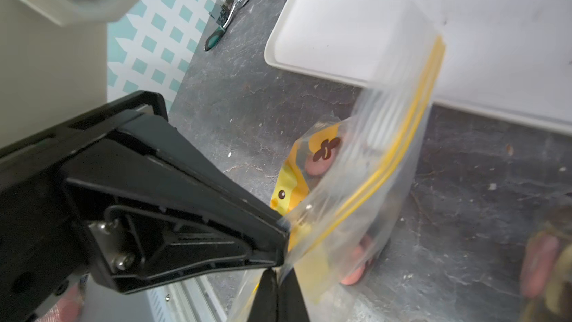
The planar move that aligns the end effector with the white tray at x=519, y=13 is 17 cm to the right and 10 cm up.
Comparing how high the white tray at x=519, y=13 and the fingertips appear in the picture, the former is higher.
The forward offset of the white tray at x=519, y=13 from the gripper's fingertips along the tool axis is 13 cm.
